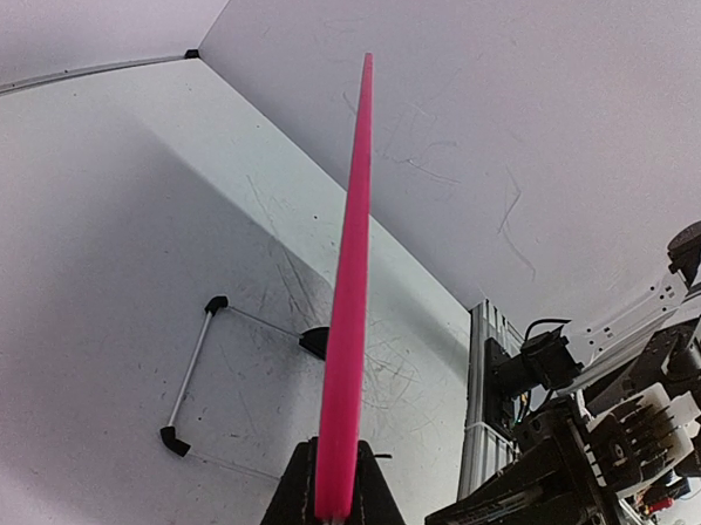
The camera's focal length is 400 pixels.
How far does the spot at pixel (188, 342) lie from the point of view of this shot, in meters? 0.318 m
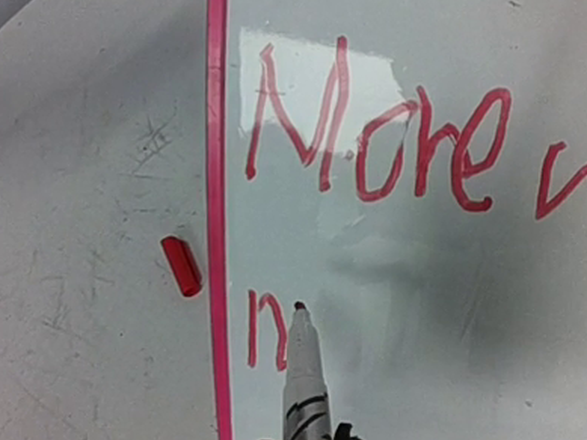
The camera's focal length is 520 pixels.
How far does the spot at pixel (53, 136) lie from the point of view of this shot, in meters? 0.413 m
